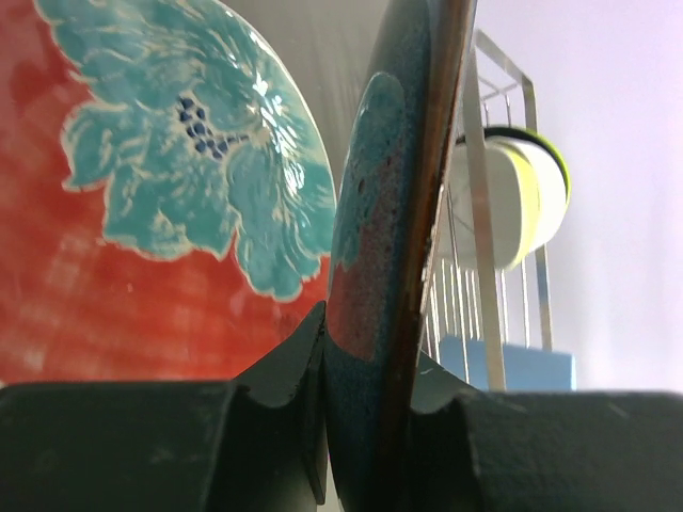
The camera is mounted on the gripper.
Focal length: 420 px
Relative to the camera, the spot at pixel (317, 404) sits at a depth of 8.2cm.
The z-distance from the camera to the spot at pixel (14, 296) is 14.4cm.
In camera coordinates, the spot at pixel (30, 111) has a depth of 14.9cm.
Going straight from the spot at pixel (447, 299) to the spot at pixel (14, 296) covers 46.6cm.
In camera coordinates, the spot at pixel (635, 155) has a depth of 62.2cm.
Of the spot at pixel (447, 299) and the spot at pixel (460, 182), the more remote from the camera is the spot at pixel (447, 299).
